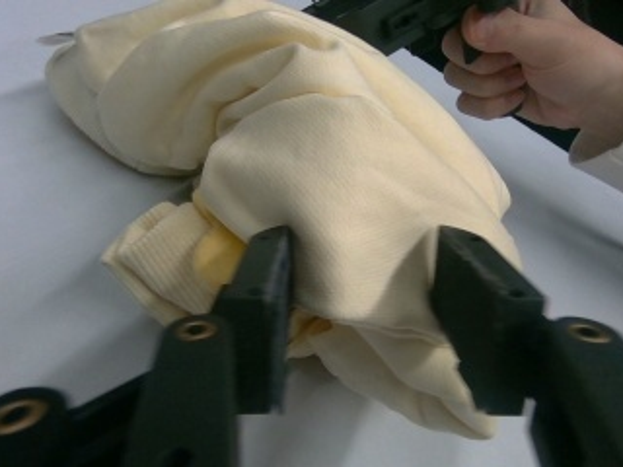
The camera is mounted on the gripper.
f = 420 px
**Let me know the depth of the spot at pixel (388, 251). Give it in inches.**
4.0 in

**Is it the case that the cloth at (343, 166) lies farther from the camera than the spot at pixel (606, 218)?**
nope

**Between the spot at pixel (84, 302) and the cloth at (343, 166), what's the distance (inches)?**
4.1 in

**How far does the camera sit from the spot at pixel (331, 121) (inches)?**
4.0 in

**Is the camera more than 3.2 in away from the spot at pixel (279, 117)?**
yep

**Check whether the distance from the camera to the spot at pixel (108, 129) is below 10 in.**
yep

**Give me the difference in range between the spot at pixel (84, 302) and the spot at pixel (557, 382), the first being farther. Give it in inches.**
3.5 in

